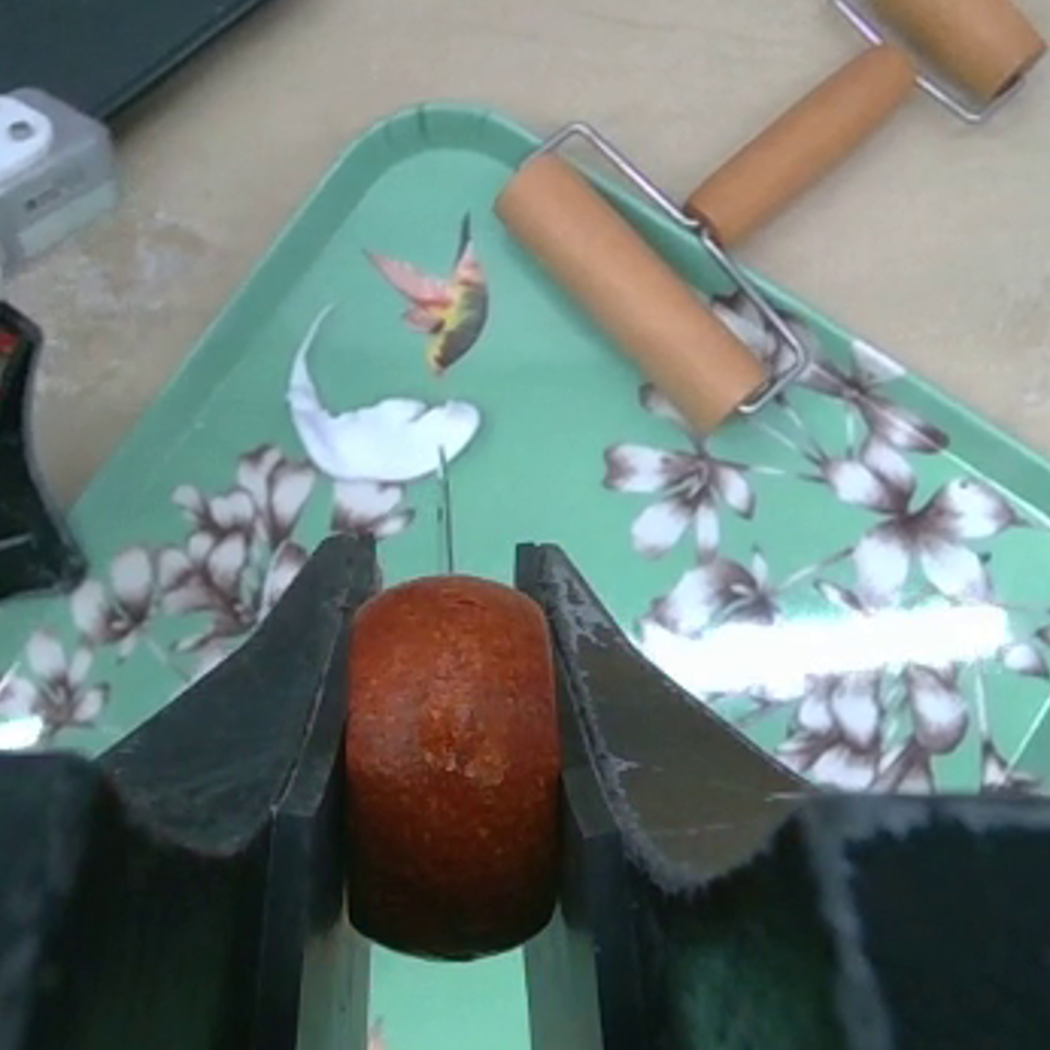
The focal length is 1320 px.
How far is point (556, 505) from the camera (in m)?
0.45
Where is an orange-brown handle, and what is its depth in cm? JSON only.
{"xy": [860, 92], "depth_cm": 44.9}
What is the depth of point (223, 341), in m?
0.47
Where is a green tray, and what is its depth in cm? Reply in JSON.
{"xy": [869, 575], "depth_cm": 43.1}
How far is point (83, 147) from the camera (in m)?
0.35
